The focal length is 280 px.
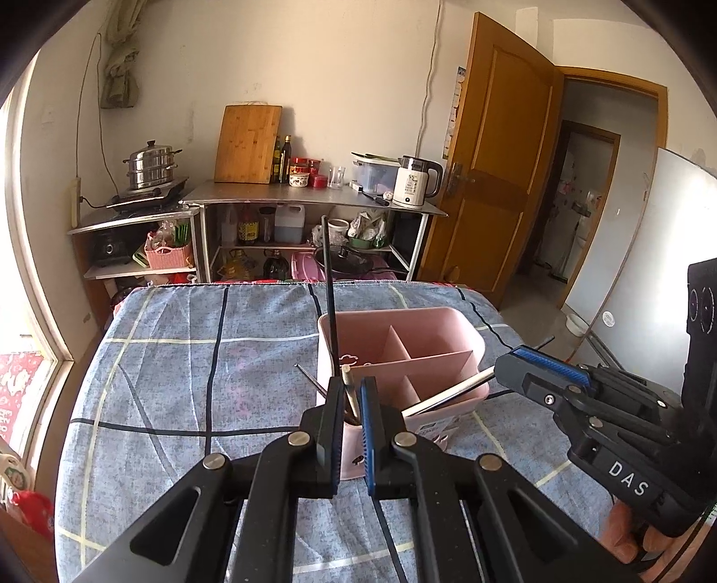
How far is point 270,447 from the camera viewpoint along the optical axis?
74 mm

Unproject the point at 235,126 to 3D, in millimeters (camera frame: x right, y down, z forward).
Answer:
(-626, -973, 1088)

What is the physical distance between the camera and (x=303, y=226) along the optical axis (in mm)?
1441

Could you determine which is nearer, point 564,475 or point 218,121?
point 564,475

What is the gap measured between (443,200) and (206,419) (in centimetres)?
141.8

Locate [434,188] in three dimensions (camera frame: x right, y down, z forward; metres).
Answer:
(0.378, -0.603, 1.186)

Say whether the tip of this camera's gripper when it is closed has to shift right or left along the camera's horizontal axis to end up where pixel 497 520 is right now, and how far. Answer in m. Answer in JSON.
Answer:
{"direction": "right", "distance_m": 0.034}

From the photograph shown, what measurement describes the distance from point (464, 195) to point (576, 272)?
6.213 feet

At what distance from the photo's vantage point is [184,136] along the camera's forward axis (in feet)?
3.44

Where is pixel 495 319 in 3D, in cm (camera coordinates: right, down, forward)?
(30.6, 1.1, 54.9)

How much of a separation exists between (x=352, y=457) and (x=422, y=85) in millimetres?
1815

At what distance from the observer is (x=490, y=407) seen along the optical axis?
348 millimetres

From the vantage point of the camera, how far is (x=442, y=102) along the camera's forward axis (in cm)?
127.0

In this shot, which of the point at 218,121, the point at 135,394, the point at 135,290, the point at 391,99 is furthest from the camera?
the point at 391,99

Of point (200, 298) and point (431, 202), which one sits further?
point (431, 202)

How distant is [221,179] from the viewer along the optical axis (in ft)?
3.98

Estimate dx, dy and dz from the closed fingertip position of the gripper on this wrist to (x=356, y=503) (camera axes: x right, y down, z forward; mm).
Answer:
(1, 152, 95)

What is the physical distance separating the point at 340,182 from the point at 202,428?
4.552ft

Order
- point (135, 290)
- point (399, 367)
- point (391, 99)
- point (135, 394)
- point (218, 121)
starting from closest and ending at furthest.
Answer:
point (399, 367) < point (135, 394) < point (135, 290) < point (218, 121) < point (391, 99)

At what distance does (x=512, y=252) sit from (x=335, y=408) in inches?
76.91

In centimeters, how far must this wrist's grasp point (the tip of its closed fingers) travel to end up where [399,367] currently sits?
11.1

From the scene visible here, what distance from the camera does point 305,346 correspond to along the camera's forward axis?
39.6 centimetres

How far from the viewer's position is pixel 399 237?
1584 mm

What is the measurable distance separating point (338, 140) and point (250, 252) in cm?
80.8

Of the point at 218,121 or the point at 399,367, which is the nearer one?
the point at 399,367

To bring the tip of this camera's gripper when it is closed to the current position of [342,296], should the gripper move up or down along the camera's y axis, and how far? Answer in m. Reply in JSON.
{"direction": "up", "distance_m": 0.067}

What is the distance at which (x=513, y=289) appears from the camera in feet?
8.19
